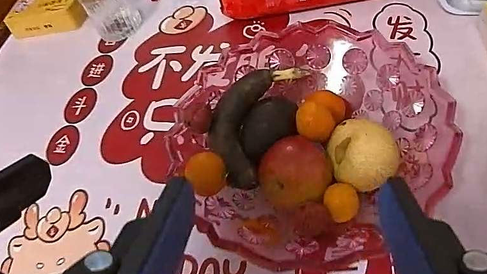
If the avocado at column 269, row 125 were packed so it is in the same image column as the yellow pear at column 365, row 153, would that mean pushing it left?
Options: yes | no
no
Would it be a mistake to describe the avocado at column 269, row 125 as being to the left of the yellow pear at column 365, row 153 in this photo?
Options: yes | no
no
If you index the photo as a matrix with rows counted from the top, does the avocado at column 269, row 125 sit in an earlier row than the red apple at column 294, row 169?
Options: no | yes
yes
